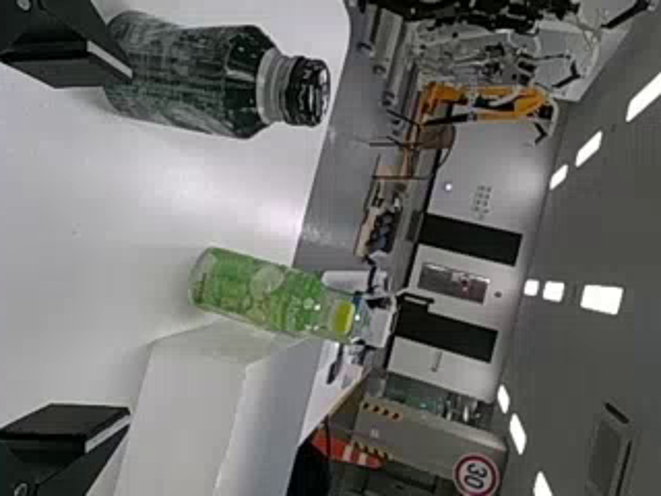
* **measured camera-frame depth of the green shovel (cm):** no green shovel in view
